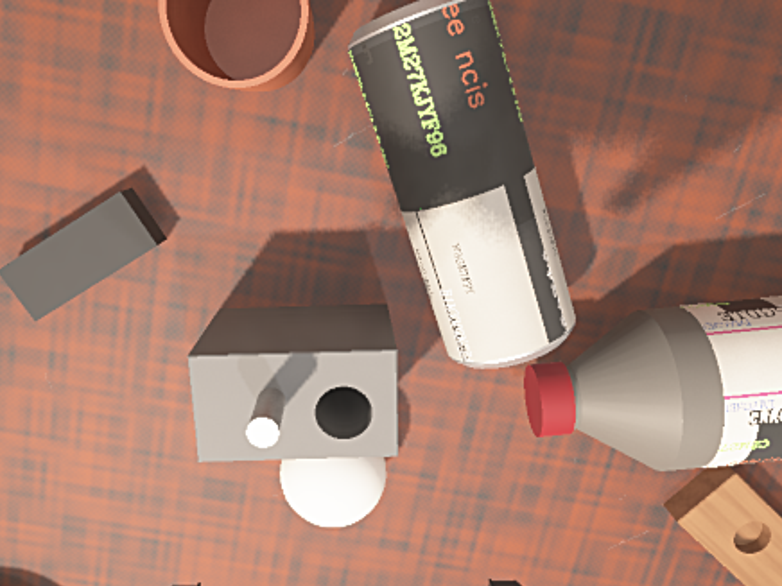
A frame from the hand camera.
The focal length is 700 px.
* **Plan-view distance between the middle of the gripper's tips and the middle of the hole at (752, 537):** 202 millimeters
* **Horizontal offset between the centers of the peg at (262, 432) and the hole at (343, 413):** 27 millimeters
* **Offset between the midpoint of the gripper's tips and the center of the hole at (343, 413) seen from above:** 14 millimeters
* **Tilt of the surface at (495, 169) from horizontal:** 19°
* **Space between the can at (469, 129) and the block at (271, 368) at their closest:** 18 millimeters
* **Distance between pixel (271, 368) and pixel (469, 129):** 108 millimeters
